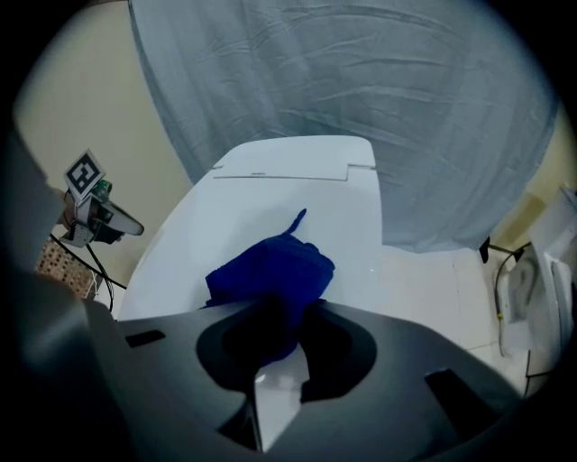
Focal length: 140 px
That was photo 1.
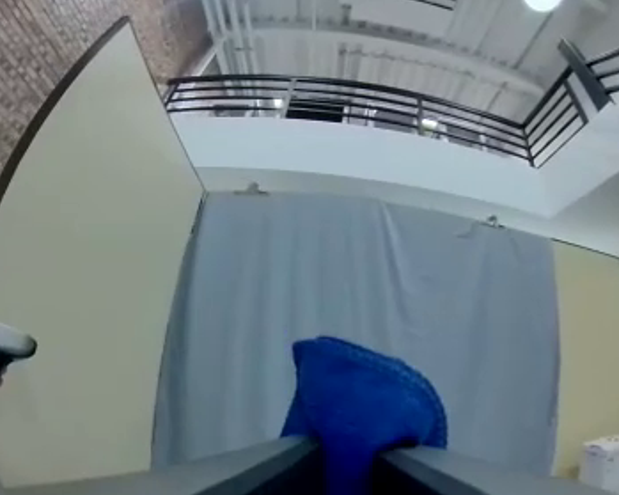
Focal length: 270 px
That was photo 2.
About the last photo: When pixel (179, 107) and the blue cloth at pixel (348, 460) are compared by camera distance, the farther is pixel (179, 107).
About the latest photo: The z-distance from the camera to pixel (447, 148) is 229.3 centimeters.
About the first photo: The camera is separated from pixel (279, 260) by 11.2 centimeters.
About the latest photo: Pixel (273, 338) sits 102.4 centimeters from the camera.
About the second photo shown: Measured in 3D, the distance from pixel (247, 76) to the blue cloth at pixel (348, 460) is 374.5 centimeters.
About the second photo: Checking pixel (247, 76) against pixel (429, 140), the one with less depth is pixel (429, 140).
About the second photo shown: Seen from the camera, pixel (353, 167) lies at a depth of 218.7 centimeters.
